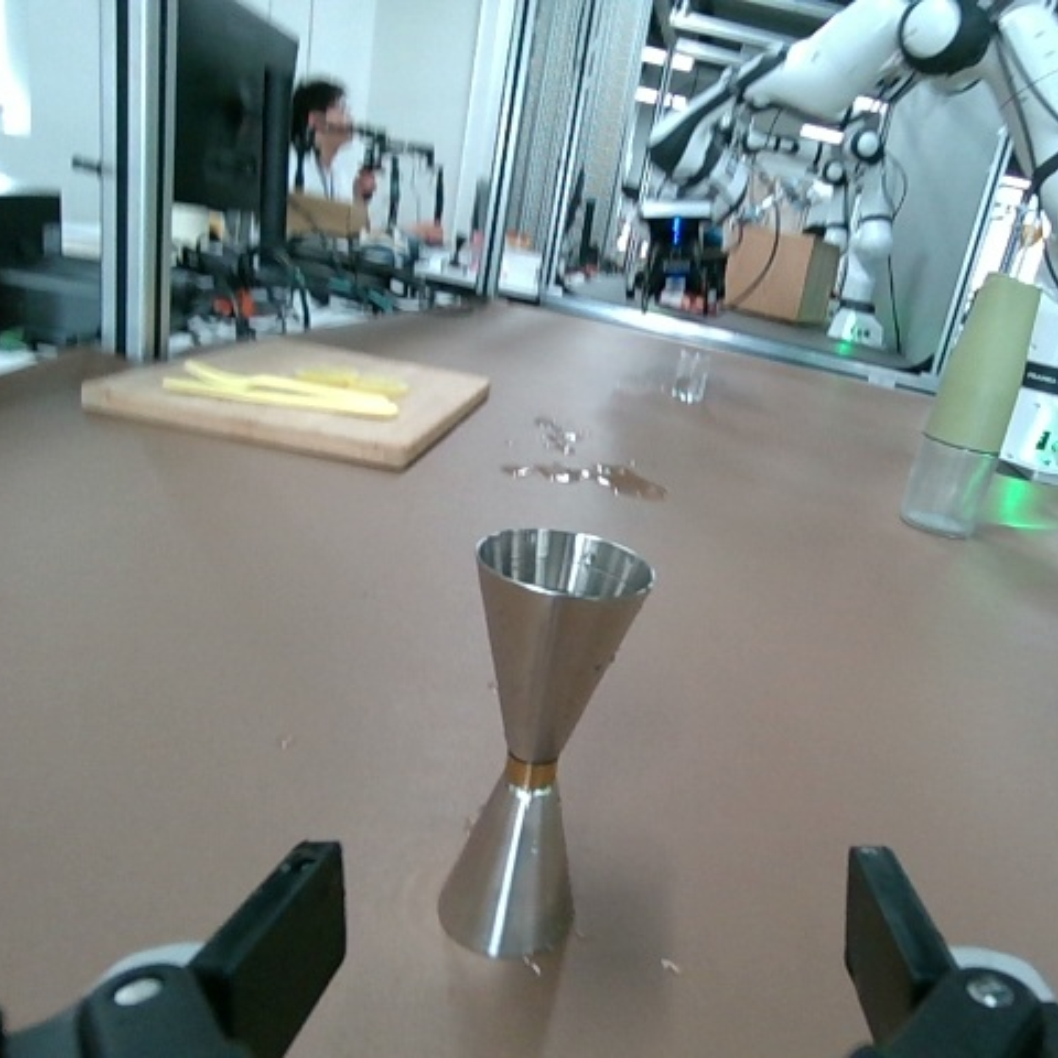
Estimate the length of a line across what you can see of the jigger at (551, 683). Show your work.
True size ~ 12.2 cm
Endpoints: (523, 954), (568, 531)
Apparent size = sqrt((568 - 523)**2 + (954 - 531)**2) = 425 px
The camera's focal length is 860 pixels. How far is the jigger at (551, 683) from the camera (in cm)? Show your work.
Depth = focal length * true size / apparent size = 860 * 12.2 / 425 = 24.7 cm
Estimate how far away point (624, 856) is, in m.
0.292
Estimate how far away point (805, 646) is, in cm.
49.0
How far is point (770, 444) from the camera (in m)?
1.024
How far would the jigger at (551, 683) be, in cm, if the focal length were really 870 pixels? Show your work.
Depth = focal length * true size / apparent size = 870 * 12.2 / 425 = 25.0 cm
